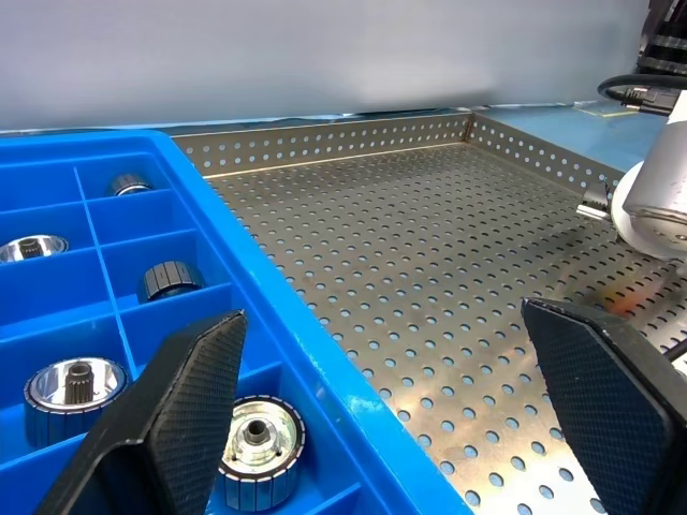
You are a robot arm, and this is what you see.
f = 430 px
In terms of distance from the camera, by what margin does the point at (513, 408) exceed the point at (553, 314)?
0.138 m.

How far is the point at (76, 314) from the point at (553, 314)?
0.231 m.

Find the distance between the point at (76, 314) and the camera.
0.224 m.

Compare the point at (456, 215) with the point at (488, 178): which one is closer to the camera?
The point at (456, 215).

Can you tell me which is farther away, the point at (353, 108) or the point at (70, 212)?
The point at (353, 108).

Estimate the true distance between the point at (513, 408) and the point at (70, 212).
0.281 m.

